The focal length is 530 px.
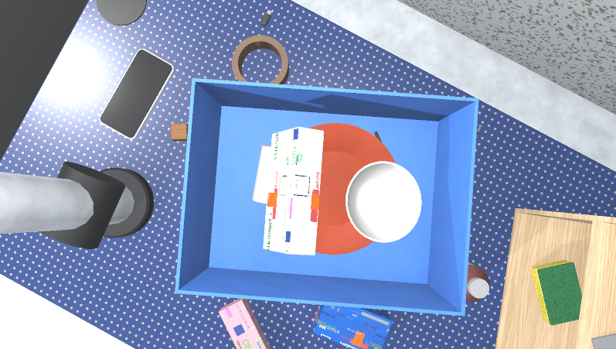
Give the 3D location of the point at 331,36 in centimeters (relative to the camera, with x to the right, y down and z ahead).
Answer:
(4.3, -24.9, 96.7)

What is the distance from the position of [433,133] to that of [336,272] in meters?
0.302

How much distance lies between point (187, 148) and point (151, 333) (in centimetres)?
40.0

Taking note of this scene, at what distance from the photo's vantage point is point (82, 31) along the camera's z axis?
3.185 feet

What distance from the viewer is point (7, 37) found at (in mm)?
913

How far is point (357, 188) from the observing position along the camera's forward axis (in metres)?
0.826

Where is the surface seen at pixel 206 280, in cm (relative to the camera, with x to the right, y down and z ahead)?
(-15.7, 16.4, 82.4)

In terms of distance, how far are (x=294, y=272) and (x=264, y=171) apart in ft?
0.693

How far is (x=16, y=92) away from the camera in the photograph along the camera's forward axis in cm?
101.5

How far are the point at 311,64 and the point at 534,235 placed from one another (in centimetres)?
50.0

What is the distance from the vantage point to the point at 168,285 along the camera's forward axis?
957 millimetres

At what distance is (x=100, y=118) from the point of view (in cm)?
95.8

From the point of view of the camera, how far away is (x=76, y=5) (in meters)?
1.056

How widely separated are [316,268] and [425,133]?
311 mm

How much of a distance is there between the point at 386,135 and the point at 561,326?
0.454 m

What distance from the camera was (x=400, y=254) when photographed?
3.122 feet

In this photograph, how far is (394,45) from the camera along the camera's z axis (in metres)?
1.603

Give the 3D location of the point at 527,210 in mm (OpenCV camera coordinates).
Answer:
(369, 60, 900)
